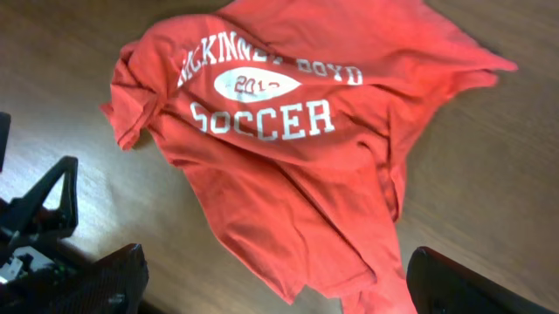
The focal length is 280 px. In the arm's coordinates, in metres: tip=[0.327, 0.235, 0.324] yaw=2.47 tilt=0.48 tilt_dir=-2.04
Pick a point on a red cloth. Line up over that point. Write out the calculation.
Red cloth: at (284, 92)
Going straight down, the gripper lands at: (301, 188)
Offset right in the picture ≈ -0.026 m
Offset up in the picture ≈ 0.148 m
Picture right, in the arm's axes = (cos(yaw), sin(yaw)) = (cos(2.47), sin(2.47)) = (-0.783, 0.622)
Picture up, in the arm's axes = (-sin(yaw), cos(yaw)) = (-0.622, -0.783)
Move = offset right · picture right + offset up · picture up = -0.026 · (-0.783, 0.622) + 0.148 · (-0.622, -0.783) = (-0.072, -0.132) m
New position = tip + move = (0.327, 0.235) + (-0.072, -0.132) = (0.255, 0.103) m
Distance to move = √((-0.072)² + (-0.132)²) = 0.150 m
Already lined up (within 0.02 m)? 0.150 ≥ 0.02, so no
